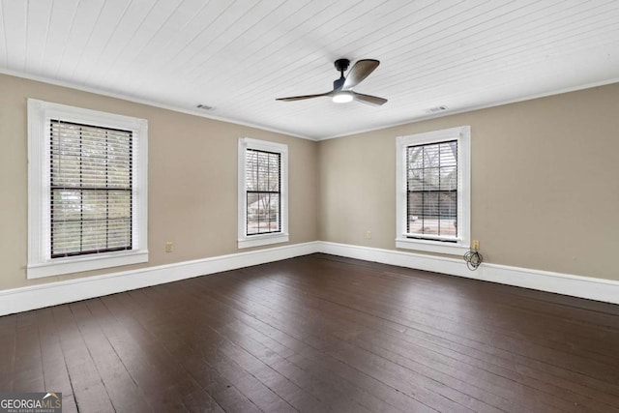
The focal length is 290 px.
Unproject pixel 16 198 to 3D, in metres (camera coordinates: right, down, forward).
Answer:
(-3.09, -0.08, 3.10)

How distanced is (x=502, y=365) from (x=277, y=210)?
14.1 ft

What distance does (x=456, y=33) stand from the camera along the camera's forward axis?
2357 mm

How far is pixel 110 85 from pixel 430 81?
3738 millimetres

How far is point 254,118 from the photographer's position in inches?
191

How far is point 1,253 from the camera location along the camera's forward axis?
9.93 feet

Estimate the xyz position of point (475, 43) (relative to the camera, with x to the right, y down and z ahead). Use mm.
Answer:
(1414, -1393, 2502)

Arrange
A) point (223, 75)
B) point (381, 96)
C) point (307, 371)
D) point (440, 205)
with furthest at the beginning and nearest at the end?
point (440, 205) → point (381, 96) → point (223, 75) → point (307, 371)

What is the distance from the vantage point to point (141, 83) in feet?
11.2

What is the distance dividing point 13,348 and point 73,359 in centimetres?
63

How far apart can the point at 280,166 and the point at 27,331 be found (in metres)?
4.17

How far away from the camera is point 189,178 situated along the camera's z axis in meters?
4.43

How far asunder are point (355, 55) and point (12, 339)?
3.90 metres

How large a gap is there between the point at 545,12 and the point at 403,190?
320 cm

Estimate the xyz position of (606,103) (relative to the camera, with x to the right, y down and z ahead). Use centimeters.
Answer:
(338, -116, 333)

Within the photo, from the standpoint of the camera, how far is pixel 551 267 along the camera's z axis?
370cm

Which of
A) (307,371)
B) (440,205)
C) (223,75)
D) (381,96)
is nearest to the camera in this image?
(307,371)

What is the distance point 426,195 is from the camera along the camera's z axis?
16.0 feet

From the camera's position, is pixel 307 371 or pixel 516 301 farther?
pixel 516 301

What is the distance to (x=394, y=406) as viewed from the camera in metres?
1.69

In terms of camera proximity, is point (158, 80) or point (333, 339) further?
point (158, 80)

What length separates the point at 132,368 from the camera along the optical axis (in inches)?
81.6

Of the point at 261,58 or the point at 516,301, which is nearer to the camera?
the point at 261,58
